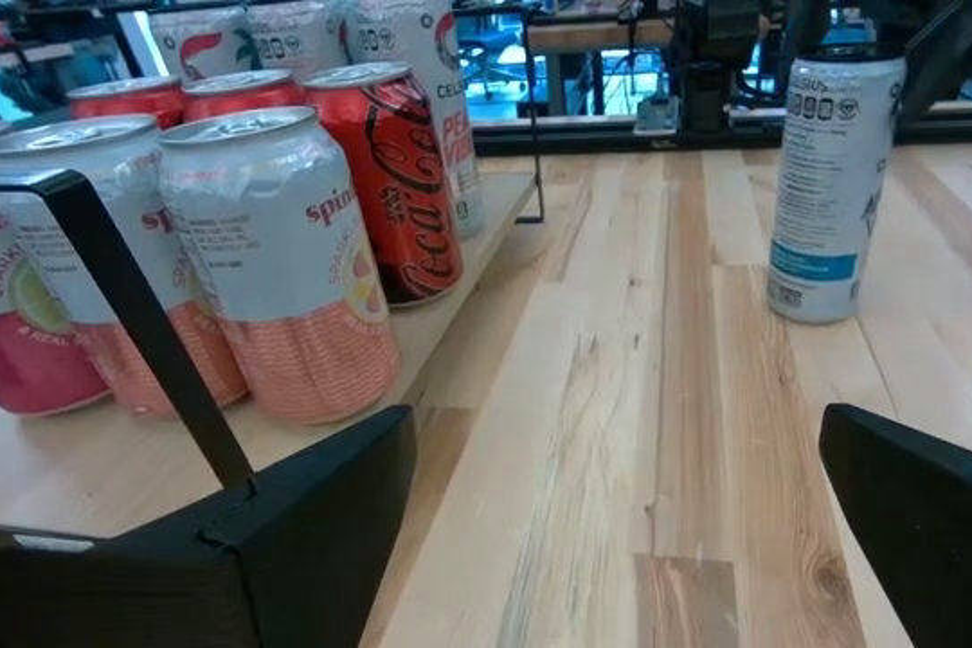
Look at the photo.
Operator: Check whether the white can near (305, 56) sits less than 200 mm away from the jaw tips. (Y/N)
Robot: N
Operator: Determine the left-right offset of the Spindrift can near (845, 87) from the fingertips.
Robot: right by 133 mm
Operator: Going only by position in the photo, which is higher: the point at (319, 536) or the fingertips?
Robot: the fingertips
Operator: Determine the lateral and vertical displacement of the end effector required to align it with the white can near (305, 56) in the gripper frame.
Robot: left by 171 mm, up by 93 mm
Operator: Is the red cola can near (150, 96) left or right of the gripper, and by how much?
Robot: left by 221 mm
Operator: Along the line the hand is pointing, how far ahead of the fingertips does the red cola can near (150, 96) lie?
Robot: around 218 mm
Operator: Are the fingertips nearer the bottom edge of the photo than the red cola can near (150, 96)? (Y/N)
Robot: Y
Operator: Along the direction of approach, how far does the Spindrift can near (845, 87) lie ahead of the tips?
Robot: around 226 mm
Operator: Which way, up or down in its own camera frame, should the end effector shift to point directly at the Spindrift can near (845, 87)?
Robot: up
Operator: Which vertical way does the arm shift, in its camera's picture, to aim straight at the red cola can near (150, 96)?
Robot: up
